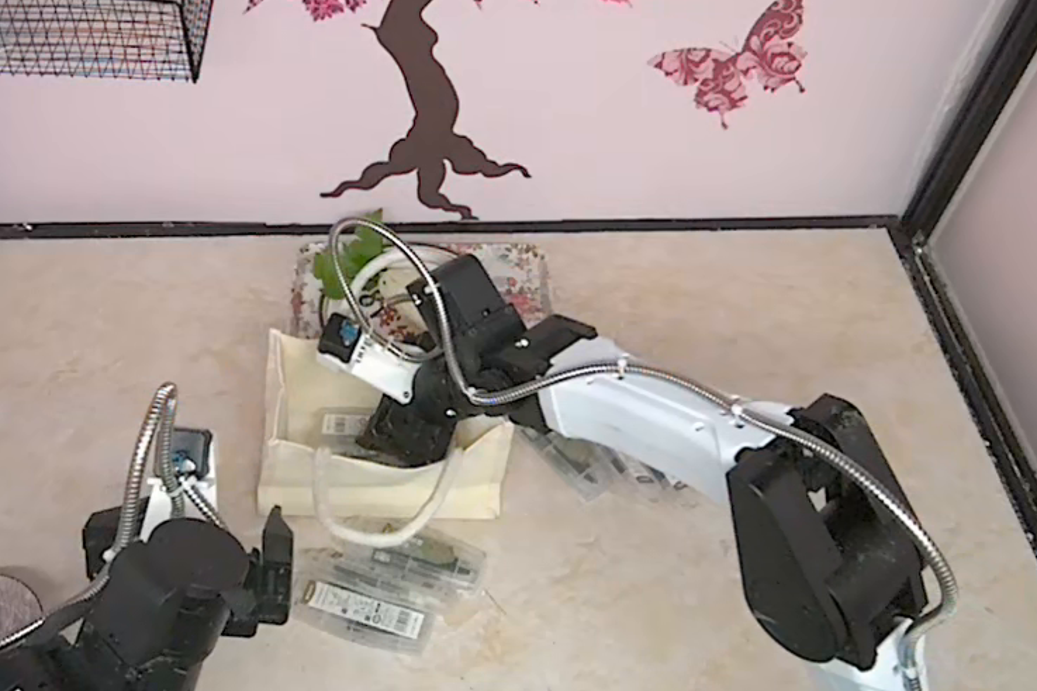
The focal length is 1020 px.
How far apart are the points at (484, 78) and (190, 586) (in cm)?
76.5
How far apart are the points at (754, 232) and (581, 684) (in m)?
0.610
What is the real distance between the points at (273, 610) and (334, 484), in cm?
31.7
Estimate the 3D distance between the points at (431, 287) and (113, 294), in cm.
52.7
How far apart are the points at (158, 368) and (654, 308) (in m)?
0.557
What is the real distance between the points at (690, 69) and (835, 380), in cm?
37.4
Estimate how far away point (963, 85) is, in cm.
114.2
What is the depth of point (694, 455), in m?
0.604
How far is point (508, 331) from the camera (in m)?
0.793
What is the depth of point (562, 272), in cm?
121.0
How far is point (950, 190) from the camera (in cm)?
120.9
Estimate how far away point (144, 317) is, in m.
1.166
